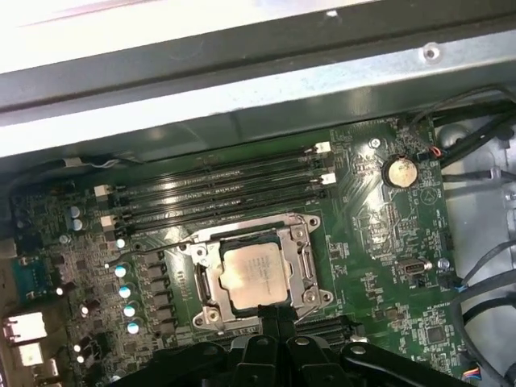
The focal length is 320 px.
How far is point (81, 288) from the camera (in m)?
0.23
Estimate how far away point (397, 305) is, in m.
0.23
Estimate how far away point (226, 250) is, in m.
0.23
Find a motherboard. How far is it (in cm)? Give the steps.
Pixel: (156, 255)
Opposite edges: (16, 280), (451, 243)
Span in the image = sqrt((451 - 16)^2 + (280 - 243)^2) = 437 px
Physical span: about 30.8 cm
Depth = focal length * physical span / span in the image = 320 * 30.8 / 437 = 22.6 cm
